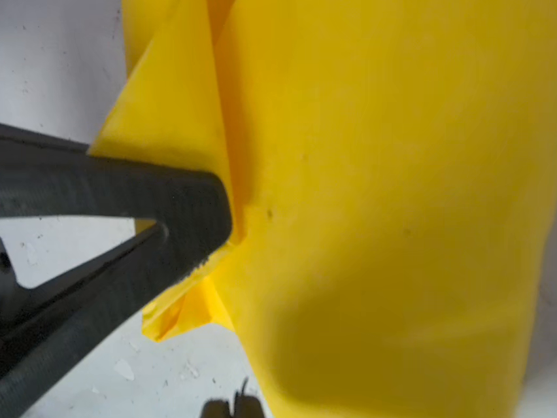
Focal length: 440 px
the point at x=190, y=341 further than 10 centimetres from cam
yes

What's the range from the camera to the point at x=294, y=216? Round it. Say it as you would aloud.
ten centimetres

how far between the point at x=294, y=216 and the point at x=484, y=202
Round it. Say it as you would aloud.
four centimetres

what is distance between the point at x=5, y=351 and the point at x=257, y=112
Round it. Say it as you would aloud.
seven centimetres

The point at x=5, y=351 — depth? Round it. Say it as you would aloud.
nine centimetres

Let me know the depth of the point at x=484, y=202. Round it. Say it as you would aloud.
eight centimetres

